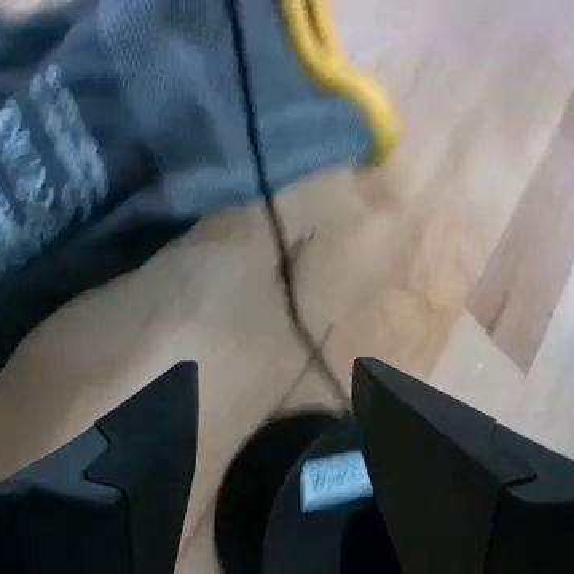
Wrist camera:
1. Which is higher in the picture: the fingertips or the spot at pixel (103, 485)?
In the picture, the fingertips appear higher than the spot at pixel (103, 485).
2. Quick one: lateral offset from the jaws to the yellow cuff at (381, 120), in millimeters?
My estimate is 28 millimeters to the right.
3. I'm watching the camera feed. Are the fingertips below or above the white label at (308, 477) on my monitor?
In the image, the fingertips are above the white label at (308, 477).
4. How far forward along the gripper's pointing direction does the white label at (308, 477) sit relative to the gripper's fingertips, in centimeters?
3.7 centimeters or so.
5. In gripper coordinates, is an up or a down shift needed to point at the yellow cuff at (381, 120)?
It's up.
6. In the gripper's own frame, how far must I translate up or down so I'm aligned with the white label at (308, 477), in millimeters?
The gripper should go 56 millimeters down.
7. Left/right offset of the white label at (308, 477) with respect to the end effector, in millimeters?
17 millimeters to the right or so.
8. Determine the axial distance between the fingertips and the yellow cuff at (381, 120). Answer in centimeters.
3.4 centimeters from the fingertips.
